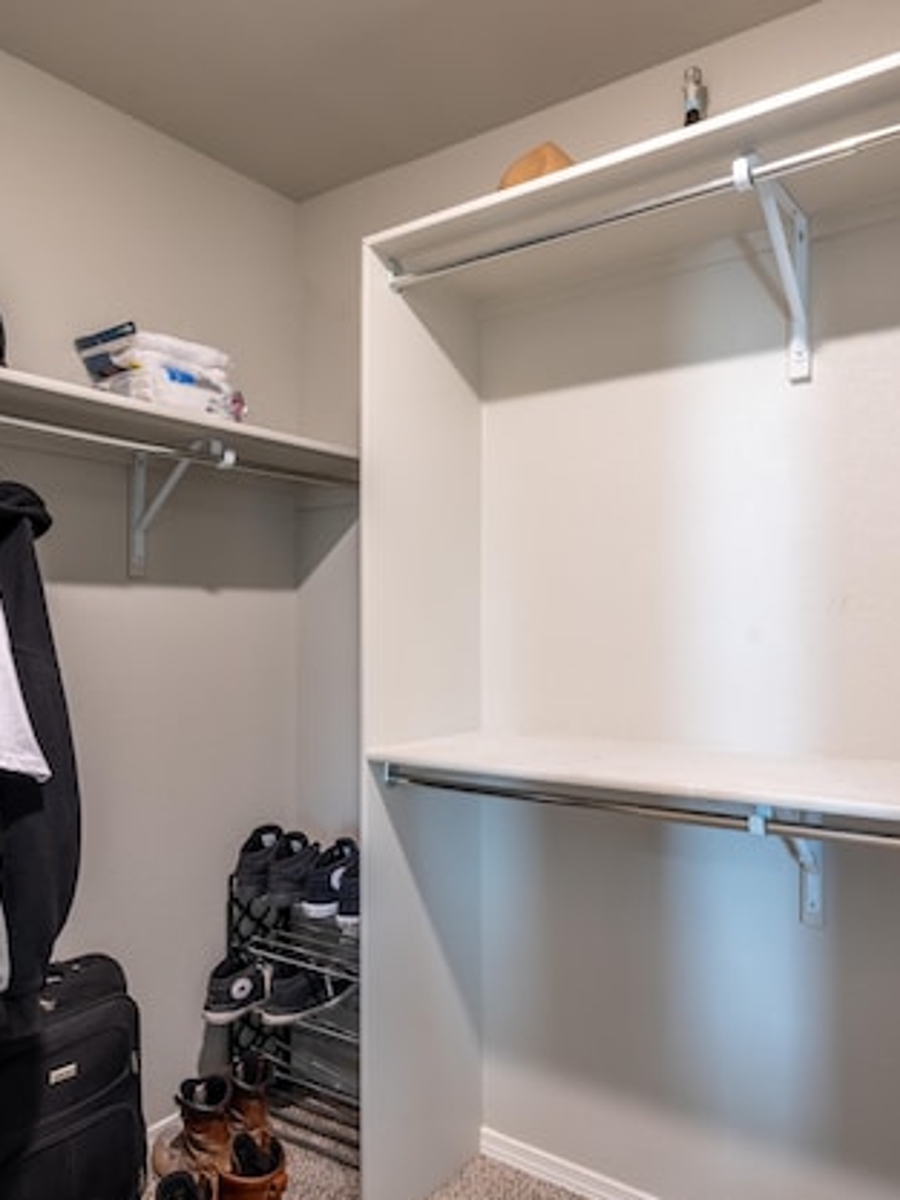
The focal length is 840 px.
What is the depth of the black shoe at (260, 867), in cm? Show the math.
Opposite edges: (270, 822), (242, 903)
True span across the view ≈ 20.8 cm
Span in the image = √((270 − 242)² + (903 − 822)²) = 86 px
Distance from the camera = focal length × true span ÷ span in the image = 840 × 20.8 ÷ 86 = 203.2 cm
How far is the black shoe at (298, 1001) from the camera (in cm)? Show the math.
Opposite edges: (261, 1021), (348, 979)
True span across the view ≈ 22.3 cm
Span in the image = √((348 − 261)² + (1021 − 979)²) = 97 px
Distance from the camera = focal length × true span ÷ span in the image = 840 × 22.3 ÷ 97 = 193.1 cm
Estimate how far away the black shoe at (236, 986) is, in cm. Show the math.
Opposite edges: (233, 955), (233, 1022)
True span across the view ≈ 15.9 cm
Span in the image = 1022 − 955 = 67 px
Distance from the camera = focal length × true span ÷ span in the image = 840 × 15.9 ÷ 67 = 199.3 cm
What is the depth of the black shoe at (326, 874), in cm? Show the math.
Opposite edges: (336, 839), (335, 917)
True span across the view ≈ 18.0 cm
Span in the image = √((336 − 335)² + (917 − 839)²) = 78 px
Distance from the camera = focal length × true span ÷ span in the image = 840 × 18.0 ÷ 78 = 193.8 cm
